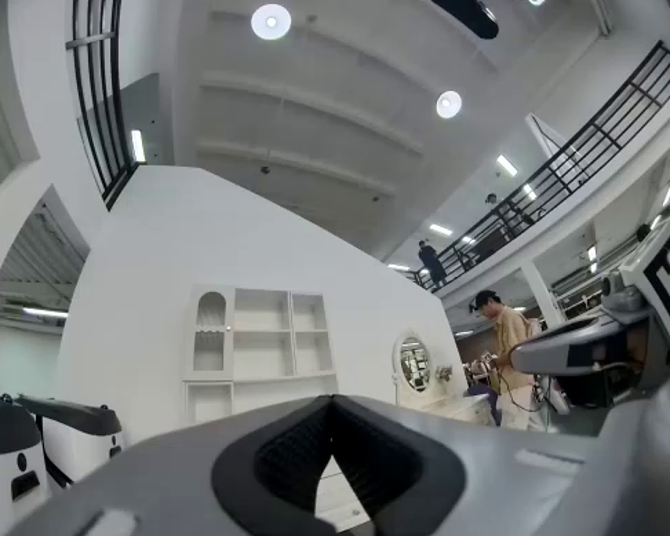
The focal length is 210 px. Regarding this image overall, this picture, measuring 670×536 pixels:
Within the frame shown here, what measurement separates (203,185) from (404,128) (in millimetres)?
4622

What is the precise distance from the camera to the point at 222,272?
1646 millimetres

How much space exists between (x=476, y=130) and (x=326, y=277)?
5.559 m

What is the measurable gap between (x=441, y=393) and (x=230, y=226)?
9.140 ft

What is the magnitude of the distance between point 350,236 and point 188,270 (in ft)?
17.625

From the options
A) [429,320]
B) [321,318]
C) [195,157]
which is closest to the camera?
[321,318]

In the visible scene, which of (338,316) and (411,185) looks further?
(411,185)

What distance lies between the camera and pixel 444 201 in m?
5.643

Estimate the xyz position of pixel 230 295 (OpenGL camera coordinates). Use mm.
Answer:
(-714, -177, -1327)

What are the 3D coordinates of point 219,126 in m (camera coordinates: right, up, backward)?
(-2.435, 3.146, -3.798)

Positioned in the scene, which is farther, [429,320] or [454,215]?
[454,215]

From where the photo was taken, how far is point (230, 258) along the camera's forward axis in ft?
5.752

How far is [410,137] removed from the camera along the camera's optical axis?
466.3 centimetres

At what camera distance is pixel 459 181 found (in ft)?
17.766

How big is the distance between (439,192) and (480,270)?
286.2 cm

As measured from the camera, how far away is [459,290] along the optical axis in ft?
14.471

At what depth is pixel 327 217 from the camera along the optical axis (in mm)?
6017

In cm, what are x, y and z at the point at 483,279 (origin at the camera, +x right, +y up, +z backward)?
(319.9, -16.3, -396.3)

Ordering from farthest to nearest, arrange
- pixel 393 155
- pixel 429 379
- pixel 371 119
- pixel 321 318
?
pixel 393 155
pixel 371 119
pixel 429 379
pixel 321 318

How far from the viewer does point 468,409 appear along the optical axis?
136.8 cm

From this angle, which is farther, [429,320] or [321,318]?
[429,320]

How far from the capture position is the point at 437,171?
5288 millimetres

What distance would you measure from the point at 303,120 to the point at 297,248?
376.2cm
